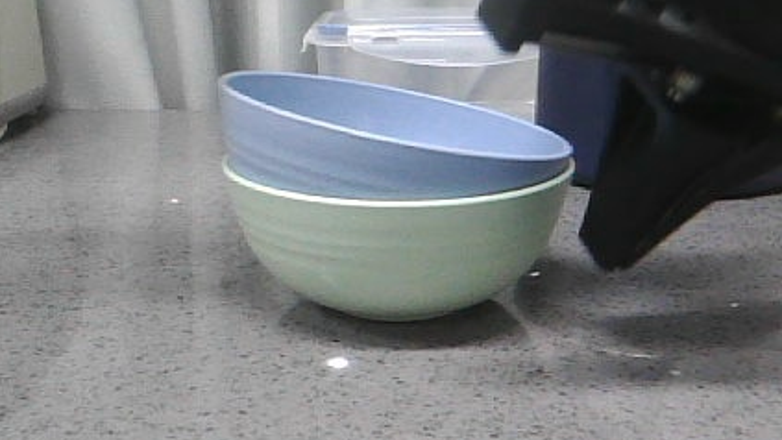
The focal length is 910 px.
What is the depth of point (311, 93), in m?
0.39
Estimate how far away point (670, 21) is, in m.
0.25
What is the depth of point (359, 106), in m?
0.40
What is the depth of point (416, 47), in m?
0.62
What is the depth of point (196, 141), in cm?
76.7
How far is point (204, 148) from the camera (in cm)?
77.2
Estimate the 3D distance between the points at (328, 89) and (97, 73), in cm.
41.9
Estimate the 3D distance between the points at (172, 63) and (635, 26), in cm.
62.5
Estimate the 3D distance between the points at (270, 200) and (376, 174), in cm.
4.1
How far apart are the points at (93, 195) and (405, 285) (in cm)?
53.9
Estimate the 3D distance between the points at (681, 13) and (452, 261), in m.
0.10
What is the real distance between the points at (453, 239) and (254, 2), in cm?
54.9
